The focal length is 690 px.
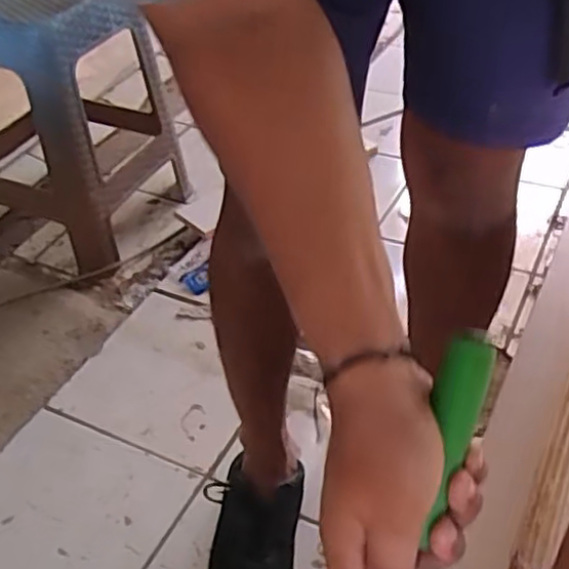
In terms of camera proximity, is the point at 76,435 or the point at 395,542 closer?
the point at 395,542

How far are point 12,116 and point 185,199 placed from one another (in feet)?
1.316

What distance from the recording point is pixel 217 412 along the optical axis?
102.3 cm

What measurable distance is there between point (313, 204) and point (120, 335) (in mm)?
871

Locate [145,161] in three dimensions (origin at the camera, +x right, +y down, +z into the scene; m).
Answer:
(-0.276, -0.241, 1.353)

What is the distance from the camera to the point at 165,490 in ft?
3.019

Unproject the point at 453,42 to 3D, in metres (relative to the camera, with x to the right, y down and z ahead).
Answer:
(0.134, -0.193, 0.569)

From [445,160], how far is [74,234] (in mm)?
851

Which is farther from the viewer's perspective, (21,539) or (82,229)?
(82,229)

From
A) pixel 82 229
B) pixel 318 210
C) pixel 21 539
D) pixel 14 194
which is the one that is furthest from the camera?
pixel 14 194

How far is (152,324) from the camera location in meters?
1.191

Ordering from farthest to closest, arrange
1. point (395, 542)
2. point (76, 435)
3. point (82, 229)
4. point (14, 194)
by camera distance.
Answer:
point (14, 194) > point (82, 229) > point (76, 435) > point (395, 542)

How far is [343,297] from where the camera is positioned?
343 millimetres

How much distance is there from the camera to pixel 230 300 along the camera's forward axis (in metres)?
0.757

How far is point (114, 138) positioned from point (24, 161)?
0.241 metres

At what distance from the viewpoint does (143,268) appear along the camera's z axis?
1.355m

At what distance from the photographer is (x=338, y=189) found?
1.193 ft

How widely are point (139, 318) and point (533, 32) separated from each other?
83.7 centimetres

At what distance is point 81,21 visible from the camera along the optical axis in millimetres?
1137

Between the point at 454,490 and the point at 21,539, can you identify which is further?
the point at 21,539

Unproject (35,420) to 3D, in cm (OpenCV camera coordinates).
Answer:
(-38.4, 21.0, 102.9)

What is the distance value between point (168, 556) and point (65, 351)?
0.441m

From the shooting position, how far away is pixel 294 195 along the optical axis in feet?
1.179
